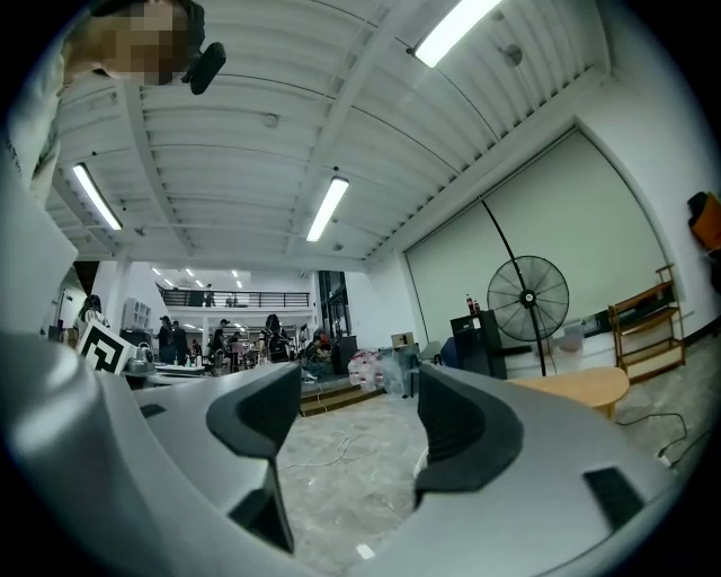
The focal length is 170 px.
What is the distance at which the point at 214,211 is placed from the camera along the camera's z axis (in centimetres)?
189.1

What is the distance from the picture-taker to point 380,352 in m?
2.910

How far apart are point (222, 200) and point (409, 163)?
2499mm

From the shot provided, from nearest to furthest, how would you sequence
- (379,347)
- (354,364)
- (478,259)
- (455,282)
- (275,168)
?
(275,168), (478,259), (455,282), (354,364), (379,347)

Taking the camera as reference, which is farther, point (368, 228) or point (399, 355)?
point (368, 228)

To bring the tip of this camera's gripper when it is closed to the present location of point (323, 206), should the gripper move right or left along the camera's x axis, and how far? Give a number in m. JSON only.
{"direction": "left", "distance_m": 0.405}

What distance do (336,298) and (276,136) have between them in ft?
15.187

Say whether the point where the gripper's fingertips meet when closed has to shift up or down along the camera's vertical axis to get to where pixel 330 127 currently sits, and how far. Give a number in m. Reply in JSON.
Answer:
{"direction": "up", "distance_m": 1.504}

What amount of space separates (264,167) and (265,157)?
0.441 feet

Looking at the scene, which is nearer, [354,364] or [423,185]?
[423,185]

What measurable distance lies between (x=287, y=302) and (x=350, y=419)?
4202mm

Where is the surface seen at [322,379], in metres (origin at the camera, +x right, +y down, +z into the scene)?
(-0.741, 1.986, 3.241)

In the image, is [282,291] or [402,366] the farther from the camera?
[282,291]

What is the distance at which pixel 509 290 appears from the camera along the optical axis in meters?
1.309

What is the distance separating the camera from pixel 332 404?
227.1cm

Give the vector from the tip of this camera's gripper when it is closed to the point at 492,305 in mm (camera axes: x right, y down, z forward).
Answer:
(1298, 156, 1267)

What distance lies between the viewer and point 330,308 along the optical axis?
18.169ft

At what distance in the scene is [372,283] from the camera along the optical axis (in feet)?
13.505

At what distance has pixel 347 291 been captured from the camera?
17.118 ft

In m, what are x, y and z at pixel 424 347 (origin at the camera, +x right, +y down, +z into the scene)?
(1.173, 1.130, 2.808)

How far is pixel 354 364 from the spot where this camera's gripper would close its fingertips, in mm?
3214

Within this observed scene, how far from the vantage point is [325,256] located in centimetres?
374.5

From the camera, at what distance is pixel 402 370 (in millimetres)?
2451

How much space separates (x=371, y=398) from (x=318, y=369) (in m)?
1.478

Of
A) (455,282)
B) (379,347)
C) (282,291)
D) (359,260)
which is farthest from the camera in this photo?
(282,291)

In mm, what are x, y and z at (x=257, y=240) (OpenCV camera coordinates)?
(-1791, -777, 2715)

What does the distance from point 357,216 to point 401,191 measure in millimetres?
817
